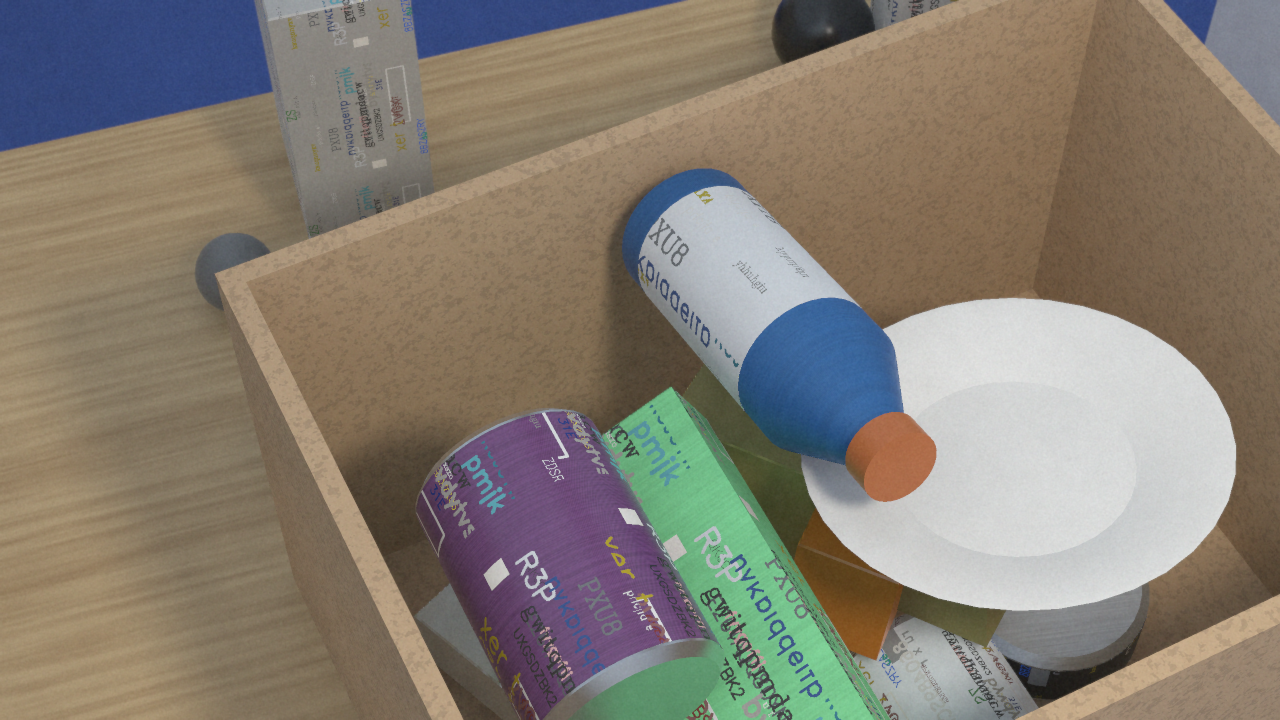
From the camera, how far is pixel (838, 26)? Report lengths in centimeters. No need to be exact. Answer: 112 centimeters.
Please compute the straight-line distance between the ball at (817, 26) and the can at (565, 574). Report lengths in centimeters. No need to be exact. Answer: 48 centimeters.
Is the bottle at (776, 330) in front of the ball at (817, 26), as seen from the camera? Return a boolean. Answer: True
Tell me the distance between the camera and the can at (565, 574). Report lengths in centimeters. No need to be exact. Answer: 73 centimeters.
how far away is the plate at (1040, 458) from the camera in this shot
Report lengths in centimeters. No need to be exact. Answer: 82 centimeters.
Compute the depth of pixel (891, 180) in camera coordinates. Report lengths in centimeters. No need to be exact. Answer: 94 centimeters.
